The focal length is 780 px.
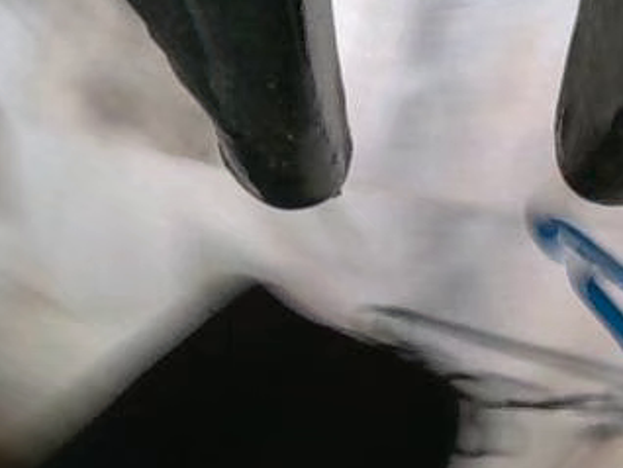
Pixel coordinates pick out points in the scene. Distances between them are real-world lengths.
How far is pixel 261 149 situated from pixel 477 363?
81.0cm

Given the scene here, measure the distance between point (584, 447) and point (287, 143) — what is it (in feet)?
2.733

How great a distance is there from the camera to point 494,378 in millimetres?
851

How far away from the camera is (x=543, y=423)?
0.835 meters

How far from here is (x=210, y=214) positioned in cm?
107.7

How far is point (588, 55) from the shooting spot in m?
0.086

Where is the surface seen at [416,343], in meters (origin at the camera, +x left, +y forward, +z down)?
(-0.120, 0.880, 0.124)

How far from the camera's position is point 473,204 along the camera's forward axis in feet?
2.652

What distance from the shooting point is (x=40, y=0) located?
108.6 cm

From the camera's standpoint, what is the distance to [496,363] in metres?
0.842

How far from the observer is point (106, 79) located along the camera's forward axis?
3.541 feet

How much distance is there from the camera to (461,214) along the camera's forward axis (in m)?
0.817

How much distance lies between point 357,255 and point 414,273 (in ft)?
0.227

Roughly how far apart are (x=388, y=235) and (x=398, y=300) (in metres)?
0.076

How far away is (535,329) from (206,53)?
797mm

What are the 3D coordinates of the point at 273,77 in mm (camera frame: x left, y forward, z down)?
(3, 71, -14)

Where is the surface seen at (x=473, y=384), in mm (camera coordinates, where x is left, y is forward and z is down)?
(-183, 865, 170)
